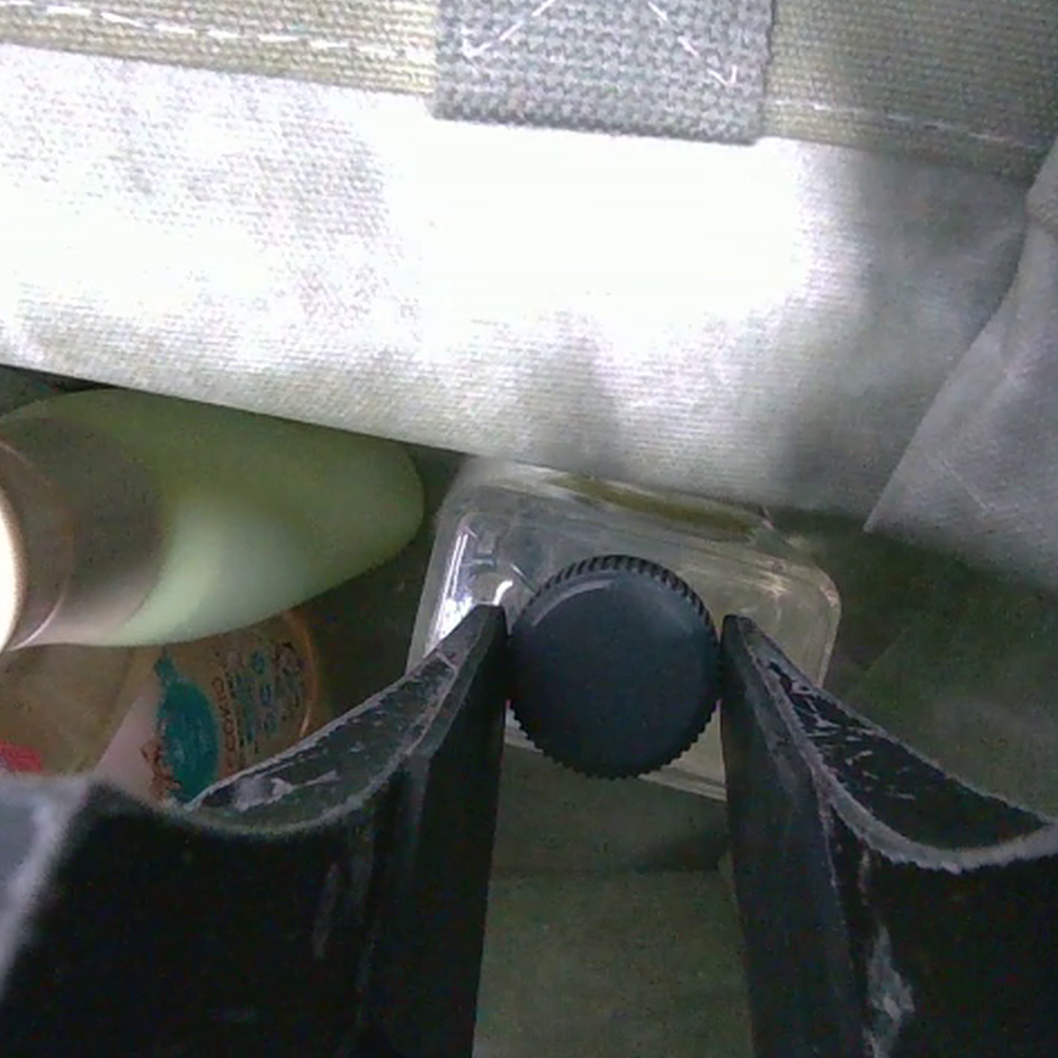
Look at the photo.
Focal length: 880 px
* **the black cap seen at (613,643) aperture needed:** 3.1 cm
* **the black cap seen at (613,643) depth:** 13.6 cm
